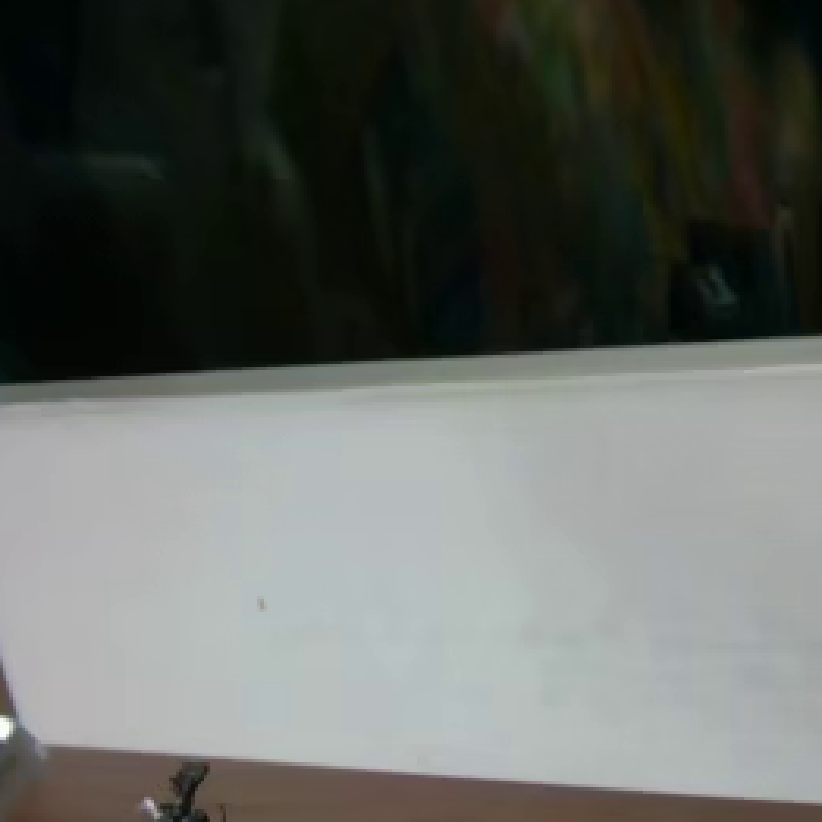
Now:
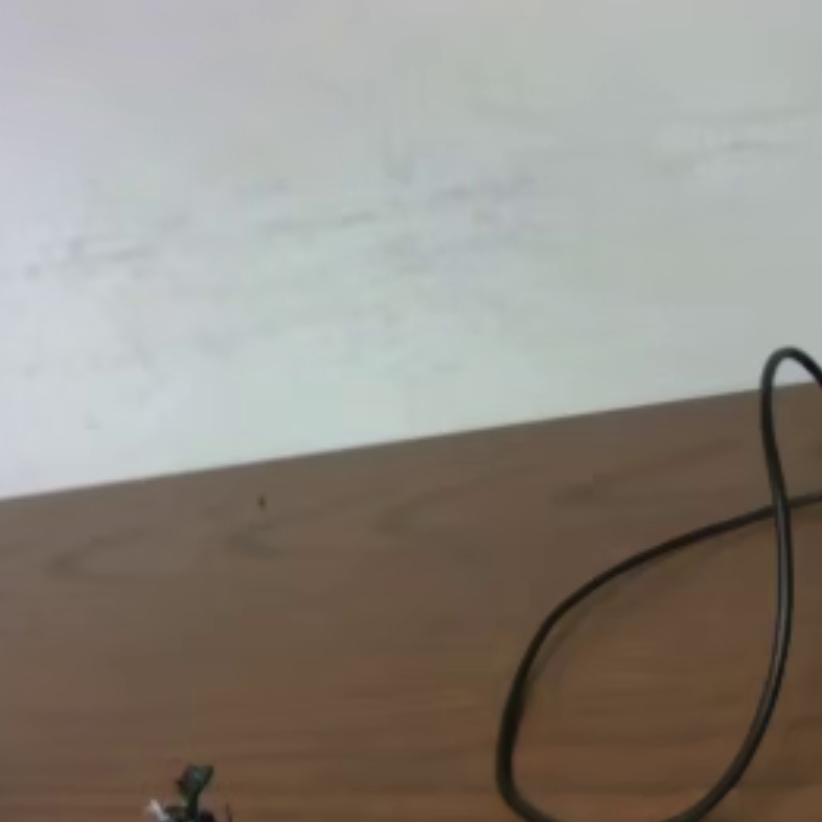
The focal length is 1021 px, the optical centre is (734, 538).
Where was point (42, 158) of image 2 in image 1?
[533, 573]
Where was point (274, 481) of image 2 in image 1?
[626, 813]
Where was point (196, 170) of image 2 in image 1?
[630, 598]
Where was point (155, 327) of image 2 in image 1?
[569, 687]
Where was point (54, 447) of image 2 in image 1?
[472, 747]
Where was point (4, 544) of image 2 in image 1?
[436, 821]
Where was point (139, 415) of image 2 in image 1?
[538, 740]
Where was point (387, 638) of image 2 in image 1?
out of view
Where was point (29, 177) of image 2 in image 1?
[521, 582]
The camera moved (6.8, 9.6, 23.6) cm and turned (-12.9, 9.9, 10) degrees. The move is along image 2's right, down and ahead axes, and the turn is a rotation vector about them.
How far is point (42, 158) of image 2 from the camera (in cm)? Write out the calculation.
Same point in image 1: (533, 573)
Lens distortion: too large to triangulate
Depth ~ 56.3 cm
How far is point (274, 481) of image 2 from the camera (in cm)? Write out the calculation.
Same point in image 1: (626, 813)
Lens distortion: small
Corrected for the turn = (626, 813) rotated by (12.9, -9.9, -10) degrees = (480, 612)
Parallax in x = 480 - 274 = 206 px
Pixels from centre = 480 - 734 = -254 px
Depth = (focal length * move right - pixels from centre * move ahead) / parallax = (1021 * 6.8 - (-254) * 23.6) / 206 = (6942.8 - (-5994.4)) / 206 = 12937.2 / 206 = 62.8 cm
